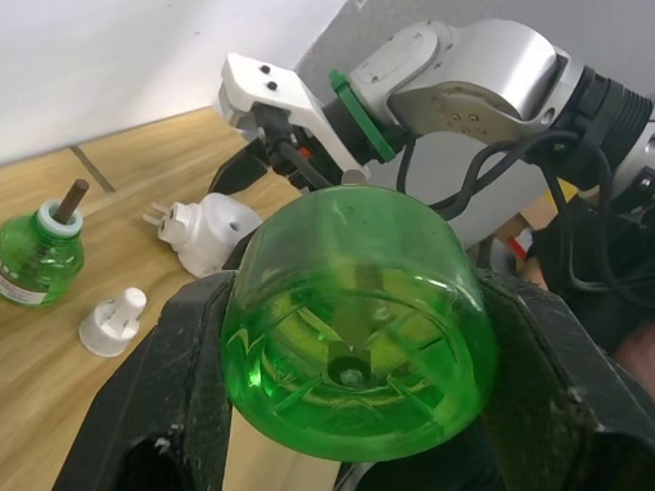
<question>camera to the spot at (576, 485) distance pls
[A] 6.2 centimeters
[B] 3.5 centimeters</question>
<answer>[A]</answer>
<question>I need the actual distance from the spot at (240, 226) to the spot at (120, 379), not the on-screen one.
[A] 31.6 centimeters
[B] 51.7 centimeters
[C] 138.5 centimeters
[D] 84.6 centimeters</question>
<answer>[A]</answer>
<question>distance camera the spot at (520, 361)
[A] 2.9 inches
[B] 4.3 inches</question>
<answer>[A]</answer>
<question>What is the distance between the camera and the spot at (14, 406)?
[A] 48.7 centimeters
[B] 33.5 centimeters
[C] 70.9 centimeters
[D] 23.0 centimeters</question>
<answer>[D]</answer>
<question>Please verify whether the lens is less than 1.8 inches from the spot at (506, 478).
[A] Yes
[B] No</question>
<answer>[B]</answer>
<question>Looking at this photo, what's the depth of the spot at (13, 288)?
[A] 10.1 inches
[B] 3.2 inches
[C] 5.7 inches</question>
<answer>[A]</answer>
